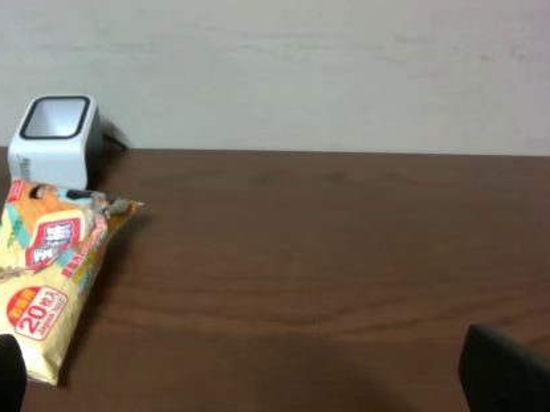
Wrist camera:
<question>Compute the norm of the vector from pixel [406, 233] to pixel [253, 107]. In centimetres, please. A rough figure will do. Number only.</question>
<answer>27</answer>
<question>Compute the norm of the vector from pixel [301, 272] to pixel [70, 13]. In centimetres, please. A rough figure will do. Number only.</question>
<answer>43</answer>
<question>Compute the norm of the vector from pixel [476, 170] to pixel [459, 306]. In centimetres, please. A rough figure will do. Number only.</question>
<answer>28</answer>
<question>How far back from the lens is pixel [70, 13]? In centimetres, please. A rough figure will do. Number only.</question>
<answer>52</answer>
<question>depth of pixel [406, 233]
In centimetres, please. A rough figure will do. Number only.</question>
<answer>44</answer>
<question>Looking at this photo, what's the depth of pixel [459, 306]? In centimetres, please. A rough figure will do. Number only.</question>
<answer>35</answer>
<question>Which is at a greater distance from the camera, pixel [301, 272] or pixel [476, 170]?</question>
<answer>pixel [476, 170]</answer>
